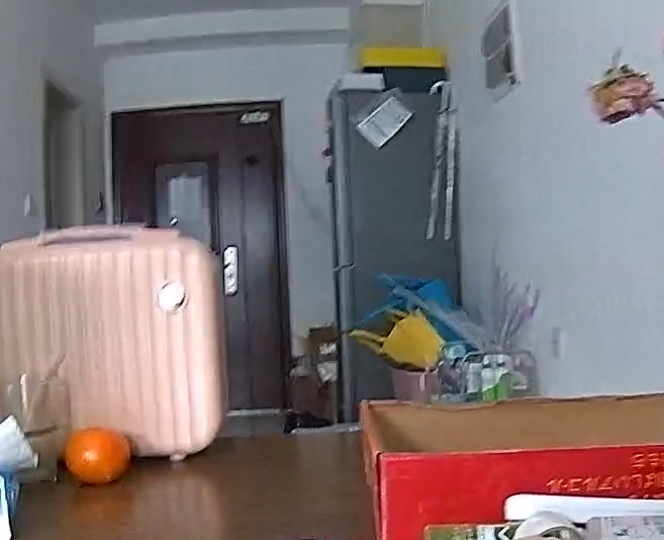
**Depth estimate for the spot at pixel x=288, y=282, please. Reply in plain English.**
The depth is 5.0 m.

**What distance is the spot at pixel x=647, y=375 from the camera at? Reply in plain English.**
1.6 m from the camera.

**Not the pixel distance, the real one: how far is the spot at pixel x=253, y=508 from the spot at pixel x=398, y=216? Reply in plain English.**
It's about 2.8 m.

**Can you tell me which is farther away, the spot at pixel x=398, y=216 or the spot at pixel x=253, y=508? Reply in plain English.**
The spot at pixel x=398, y=216 is deeper.

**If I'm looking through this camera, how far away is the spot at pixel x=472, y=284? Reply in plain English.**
I'd say 3.2 m.

